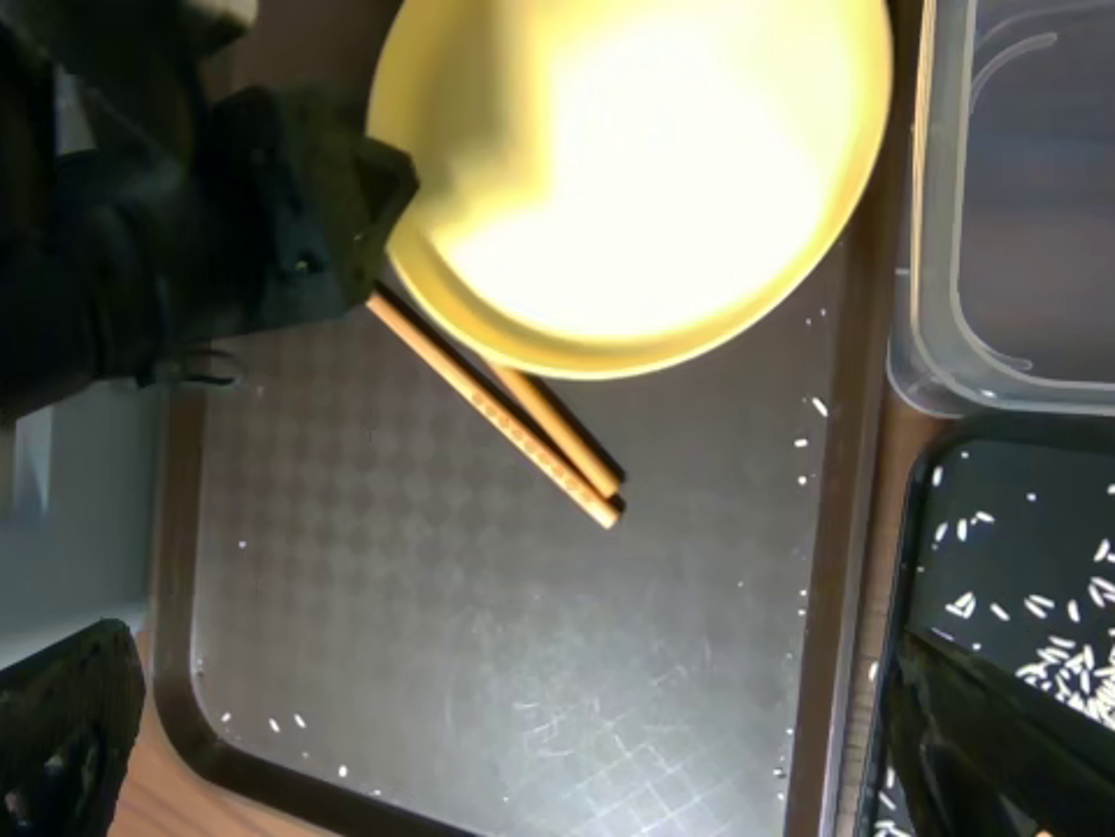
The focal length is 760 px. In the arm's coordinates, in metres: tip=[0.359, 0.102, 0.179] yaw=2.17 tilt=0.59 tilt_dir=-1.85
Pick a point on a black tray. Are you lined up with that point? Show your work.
Black tray: at (1011, 456)
Spot straight below the gripper: (712, 522)
Gap right in the picture ~ 0.090 m
Gap up in the picture ~ 0.024 m
Picture right, in the arm's axes = (cos(yaw), sin(yaw)) = (cos(2.17), sin(2.17)) = (-0.564, 0.826)
Picture up, in the arm's axes = (-sin(yaw), cos(yaw)) = (-0.826, -0.564)
Move = gap right * picture right + gap up * picture up = 0.090 * (-0.564, 0.826) + 0.024 * (-0.826, -0.564) = (-0.071, 0.061) m
Target = tip + move = (0.359, 0.102) + (-0.071, 0.061) = (0.288, 0.163) m
Distance to move = sqrt((-0.071)**2 + 0.061**2) = 0.094 m
Lined up (within 0.02 m)? 0.094 >= 0.02, so no
